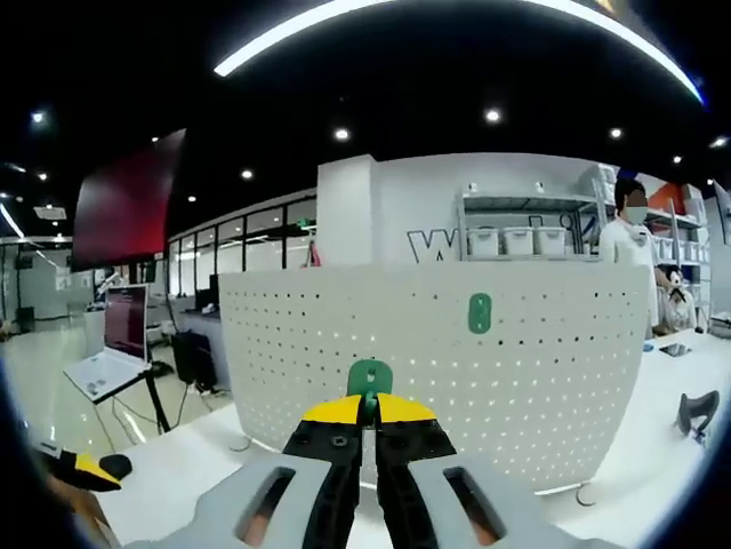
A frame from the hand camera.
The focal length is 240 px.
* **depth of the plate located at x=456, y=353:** 10.1 in
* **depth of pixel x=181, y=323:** 87.7 in
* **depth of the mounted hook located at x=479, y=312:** 9.7 in
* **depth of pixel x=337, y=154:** 116.5 in
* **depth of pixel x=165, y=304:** 134.0 in
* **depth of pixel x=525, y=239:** 69.5 in
